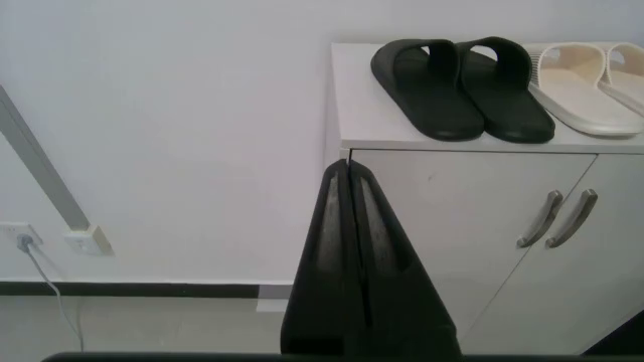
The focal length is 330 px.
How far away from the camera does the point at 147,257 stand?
92.7cm

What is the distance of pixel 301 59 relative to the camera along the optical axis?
1.929 feet

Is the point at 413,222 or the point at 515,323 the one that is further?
the point at 515,323

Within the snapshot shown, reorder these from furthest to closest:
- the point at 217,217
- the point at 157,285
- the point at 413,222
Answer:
the point at 157,285
the point at 217,217
the point at 413,222

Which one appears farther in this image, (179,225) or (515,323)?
(179,225)

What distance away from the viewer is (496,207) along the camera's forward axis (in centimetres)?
40.0

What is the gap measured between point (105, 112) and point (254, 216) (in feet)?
1.279

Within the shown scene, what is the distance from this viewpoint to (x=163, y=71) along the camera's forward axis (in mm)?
593

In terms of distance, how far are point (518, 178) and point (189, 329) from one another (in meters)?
0.978

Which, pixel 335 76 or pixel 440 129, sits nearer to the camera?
pixel 440 129

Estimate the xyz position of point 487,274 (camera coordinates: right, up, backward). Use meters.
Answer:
(0.260, -0.136, -0.500)

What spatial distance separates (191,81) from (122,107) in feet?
0.506

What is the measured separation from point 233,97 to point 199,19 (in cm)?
14.1

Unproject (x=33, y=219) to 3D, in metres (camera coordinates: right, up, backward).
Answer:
(-0.719, -0.085, -0.817)

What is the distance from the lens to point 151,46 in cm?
56.5

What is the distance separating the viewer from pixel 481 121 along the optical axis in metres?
0.340

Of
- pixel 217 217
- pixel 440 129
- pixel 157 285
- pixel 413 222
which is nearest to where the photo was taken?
pixel 440 129

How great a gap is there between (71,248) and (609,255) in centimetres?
119.3

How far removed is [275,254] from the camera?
36.76 inches

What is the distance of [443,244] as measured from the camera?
17.54 inches

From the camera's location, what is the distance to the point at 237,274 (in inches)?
38.96

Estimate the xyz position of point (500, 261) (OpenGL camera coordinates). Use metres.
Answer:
(0.269, -0.113, -0.479)

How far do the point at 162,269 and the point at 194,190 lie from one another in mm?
354
